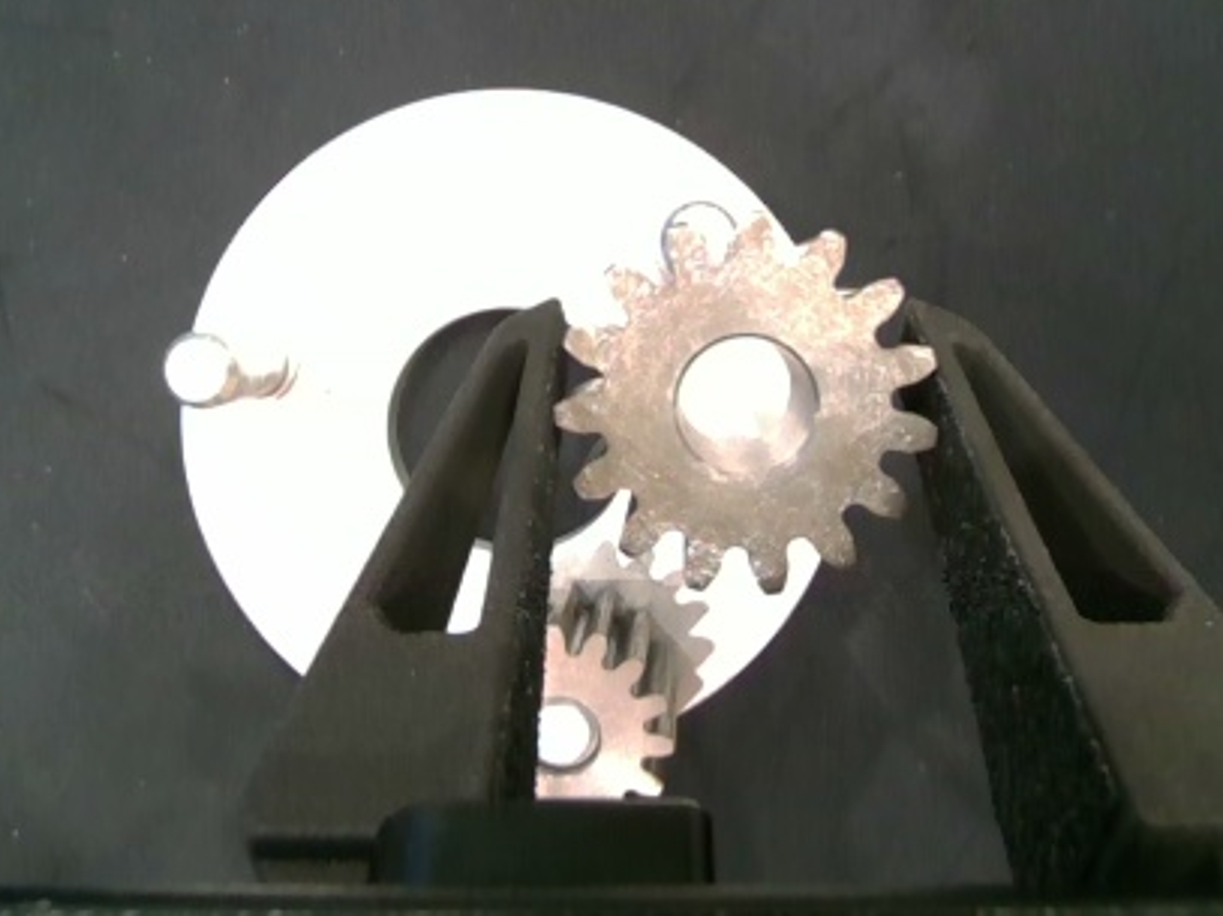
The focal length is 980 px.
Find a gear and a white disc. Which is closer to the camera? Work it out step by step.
Gear: pixel (743, 418), depth ≈ 10.9 cm
White disc: pixel (470, 208), depth ≈ 19.8 cm
Comparison: 10.9 < 19.8
Closer: gear
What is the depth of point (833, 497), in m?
0.104
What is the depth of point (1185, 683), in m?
0.071
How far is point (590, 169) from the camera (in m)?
0.196
